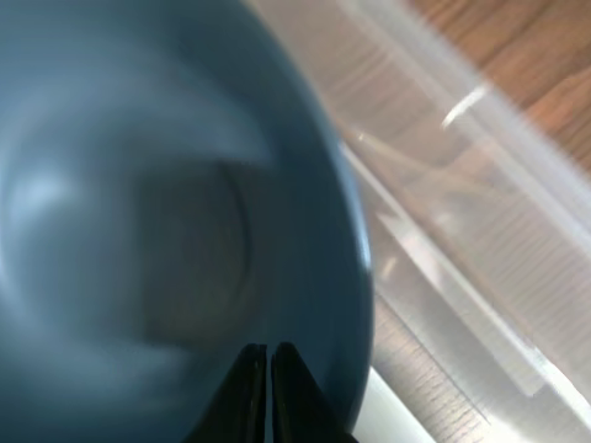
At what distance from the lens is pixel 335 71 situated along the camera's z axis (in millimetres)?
210

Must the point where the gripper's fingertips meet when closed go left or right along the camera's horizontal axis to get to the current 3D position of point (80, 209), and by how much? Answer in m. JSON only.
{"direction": "left", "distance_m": 0.075}

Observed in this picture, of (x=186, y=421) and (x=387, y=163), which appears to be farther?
(x=387, y=163)

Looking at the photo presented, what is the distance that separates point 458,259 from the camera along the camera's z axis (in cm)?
19.2

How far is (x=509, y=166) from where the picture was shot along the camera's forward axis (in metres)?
0.198

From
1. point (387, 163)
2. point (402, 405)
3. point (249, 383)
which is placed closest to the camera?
point (249, 383)

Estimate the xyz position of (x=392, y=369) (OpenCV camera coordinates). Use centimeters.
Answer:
(4.3, 6.7, 18.5)

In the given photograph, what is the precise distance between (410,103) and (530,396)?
14.4 cm

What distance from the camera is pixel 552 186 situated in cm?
19.6

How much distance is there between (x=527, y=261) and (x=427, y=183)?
0.056 metres

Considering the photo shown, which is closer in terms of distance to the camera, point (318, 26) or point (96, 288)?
point (96, 288)

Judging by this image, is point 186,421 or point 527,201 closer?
point 186,421

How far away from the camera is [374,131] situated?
0.204 metres

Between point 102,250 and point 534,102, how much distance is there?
0.689 feet

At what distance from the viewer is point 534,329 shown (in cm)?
18.6

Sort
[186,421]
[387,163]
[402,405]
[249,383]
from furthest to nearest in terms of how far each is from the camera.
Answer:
[387,163] → [402,405] → [186,421] → [249,383]

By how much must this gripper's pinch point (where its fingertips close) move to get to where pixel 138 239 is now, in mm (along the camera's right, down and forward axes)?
(-52, -27, 57)

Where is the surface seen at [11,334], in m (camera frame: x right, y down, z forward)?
(-0.105, 0.042, 0.139)

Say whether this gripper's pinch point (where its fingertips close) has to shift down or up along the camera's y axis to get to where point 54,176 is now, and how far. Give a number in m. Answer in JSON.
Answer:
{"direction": "up", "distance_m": 0.051}

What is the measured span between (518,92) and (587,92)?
0.102 feet

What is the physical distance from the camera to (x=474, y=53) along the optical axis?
0.208 m

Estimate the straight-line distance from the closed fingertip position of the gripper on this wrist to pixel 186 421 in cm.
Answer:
6.3

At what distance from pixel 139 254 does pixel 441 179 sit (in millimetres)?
143

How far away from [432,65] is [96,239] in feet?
0.590

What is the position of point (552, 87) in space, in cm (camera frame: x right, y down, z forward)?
(12.4, -6.5, 20.4)

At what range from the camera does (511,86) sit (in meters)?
0.205

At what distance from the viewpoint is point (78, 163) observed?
0.147m
